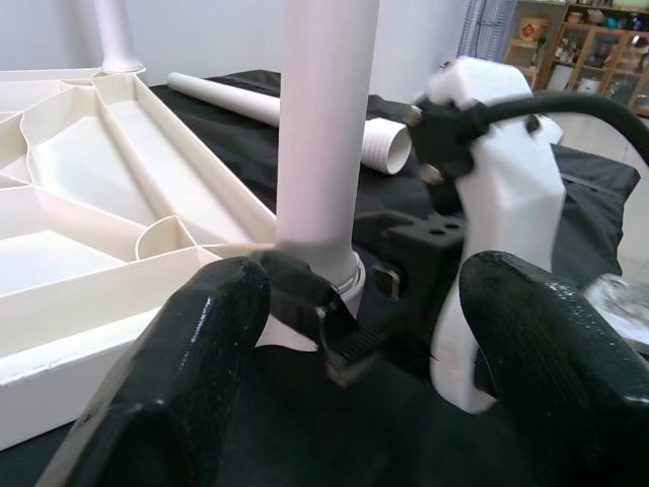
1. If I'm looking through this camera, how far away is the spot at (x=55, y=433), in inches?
Estimated at 6.0 in.
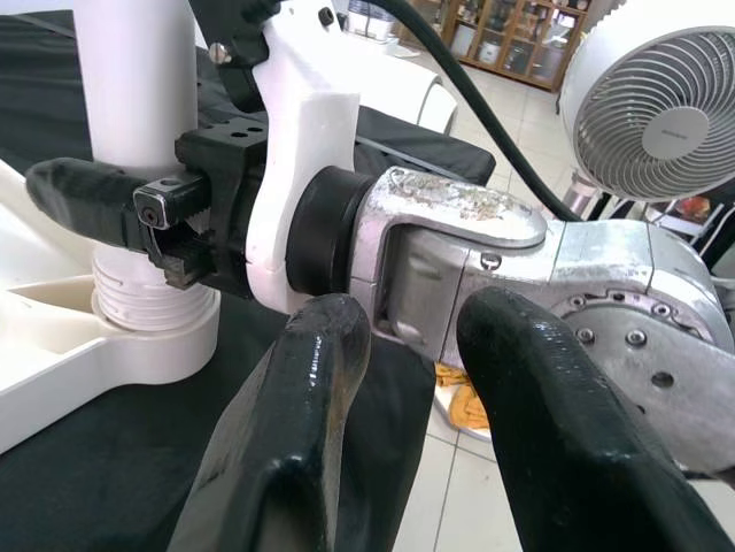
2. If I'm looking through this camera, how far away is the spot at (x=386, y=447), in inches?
Estimated at 9.0 in.
